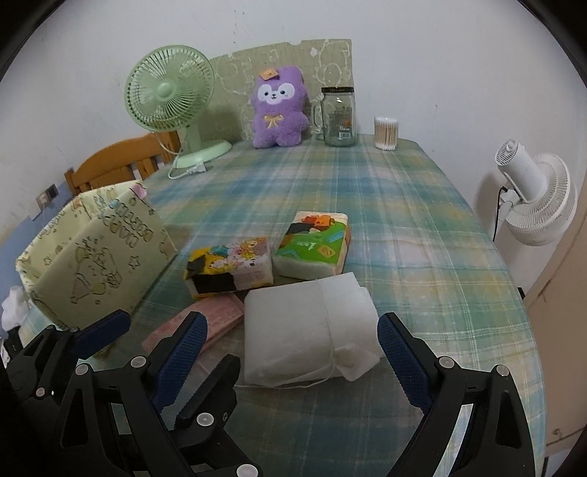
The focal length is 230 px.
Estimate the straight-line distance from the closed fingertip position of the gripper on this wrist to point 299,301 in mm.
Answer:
22

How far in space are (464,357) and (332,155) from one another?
0.406m

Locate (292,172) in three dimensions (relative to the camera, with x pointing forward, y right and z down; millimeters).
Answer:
(370, 1, -137)

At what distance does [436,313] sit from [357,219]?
137 mm

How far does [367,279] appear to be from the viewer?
0.183 meters

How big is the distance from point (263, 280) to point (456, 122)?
657 mm

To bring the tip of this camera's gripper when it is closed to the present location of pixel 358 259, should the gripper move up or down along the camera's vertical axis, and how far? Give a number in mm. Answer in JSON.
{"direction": "up", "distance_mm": 30}

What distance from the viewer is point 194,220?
290mm

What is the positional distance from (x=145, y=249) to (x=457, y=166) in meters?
0.754

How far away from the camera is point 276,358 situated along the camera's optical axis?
0.398ft

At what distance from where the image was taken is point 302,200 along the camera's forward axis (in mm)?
293

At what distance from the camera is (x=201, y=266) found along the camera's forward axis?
0.576 ft

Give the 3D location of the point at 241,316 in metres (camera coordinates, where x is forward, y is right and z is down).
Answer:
(0.165, -0.039, 0.049)

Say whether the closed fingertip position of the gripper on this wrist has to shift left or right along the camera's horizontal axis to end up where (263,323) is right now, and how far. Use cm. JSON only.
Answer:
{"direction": "left", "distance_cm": 1.9}

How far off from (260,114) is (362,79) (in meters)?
0.277

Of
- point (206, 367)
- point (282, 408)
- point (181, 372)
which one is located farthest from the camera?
point (206, 367)

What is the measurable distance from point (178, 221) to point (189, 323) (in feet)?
0.800

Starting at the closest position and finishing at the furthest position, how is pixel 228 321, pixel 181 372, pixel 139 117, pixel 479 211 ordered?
pixel 181 372
pixel 228 321
pixel 139 117
pixel 479 211

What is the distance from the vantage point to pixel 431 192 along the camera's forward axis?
11.18 inches

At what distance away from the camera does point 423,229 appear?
222 mm

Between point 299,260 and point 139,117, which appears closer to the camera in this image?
point 299,260

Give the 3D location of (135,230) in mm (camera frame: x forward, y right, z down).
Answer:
(174, -147, -20)

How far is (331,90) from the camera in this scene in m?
0.372

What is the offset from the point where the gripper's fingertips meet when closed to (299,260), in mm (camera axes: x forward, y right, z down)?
(49, 5, -30)

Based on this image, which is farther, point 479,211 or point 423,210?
point 479,211

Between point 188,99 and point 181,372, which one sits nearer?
point 181,372

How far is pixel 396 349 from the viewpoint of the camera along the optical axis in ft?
0.282
